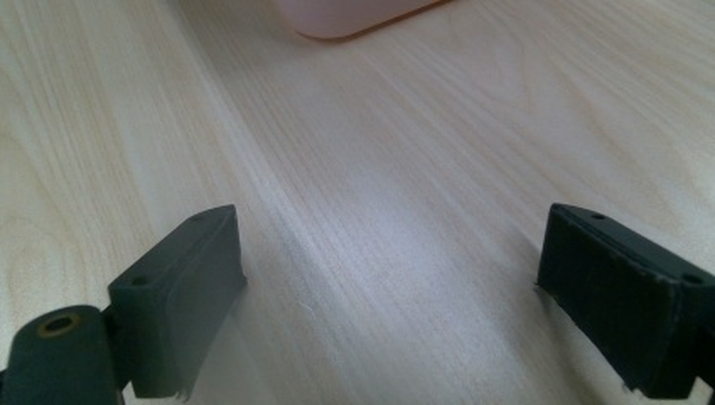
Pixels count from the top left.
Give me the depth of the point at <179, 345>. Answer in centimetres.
Approximately 6.7 centimetres.
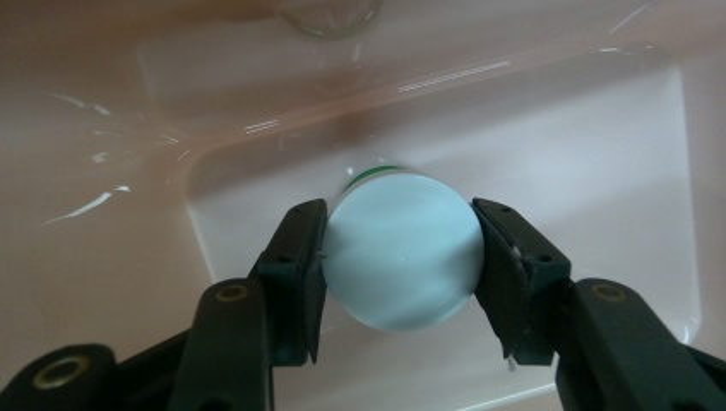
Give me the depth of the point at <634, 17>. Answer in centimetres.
Approximately 14.1 centimetres.
